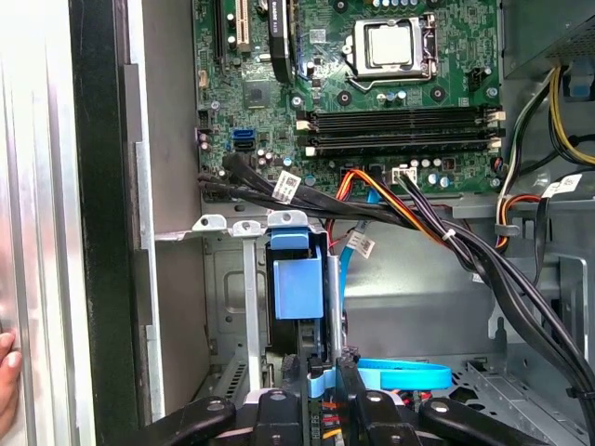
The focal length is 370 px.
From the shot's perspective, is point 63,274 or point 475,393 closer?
point 475,393

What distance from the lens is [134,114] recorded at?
5.83 inches

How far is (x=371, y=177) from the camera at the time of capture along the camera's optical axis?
25.8 cm

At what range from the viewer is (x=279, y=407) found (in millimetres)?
104

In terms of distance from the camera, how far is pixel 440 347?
0.32 metres

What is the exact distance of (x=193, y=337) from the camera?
0.27m

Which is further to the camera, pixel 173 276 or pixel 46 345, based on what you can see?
pixel 46 345

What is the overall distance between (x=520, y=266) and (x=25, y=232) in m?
0.40

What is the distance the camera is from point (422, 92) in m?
0.29

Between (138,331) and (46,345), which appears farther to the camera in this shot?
(46,345)

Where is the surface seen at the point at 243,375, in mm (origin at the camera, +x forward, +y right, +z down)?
(276, -41, 112)

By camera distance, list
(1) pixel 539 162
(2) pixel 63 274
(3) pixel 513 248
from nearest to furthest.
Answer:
(3) pixel 513 248, (1) pixel 539 162, (2) pixel 63 274

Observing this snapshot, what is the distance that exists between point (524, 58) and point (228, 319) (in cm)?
31.1

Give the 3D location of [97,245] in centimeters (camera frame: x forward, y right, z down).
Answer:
(14.5, -8.0, 0.7)

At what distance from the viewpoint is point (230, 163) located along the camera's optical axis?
0.824ft

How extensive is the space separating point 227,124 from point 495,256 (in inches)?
8.62

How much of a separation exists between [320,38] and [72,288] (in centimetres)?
30.3

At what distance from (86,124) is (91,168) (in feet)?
0.06

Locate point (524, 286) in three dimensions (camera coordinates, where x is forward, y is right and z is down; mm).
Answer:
(217, 135, 35)

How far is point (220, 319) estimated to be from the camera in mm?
315

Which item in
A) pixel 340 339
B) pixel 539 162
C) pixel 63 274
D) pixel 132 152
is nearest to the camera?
pixel 132 152

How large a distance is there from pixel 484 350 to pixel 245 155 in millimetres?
261

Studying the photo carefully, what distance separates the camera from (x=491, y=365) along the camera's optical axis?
12.16 inches
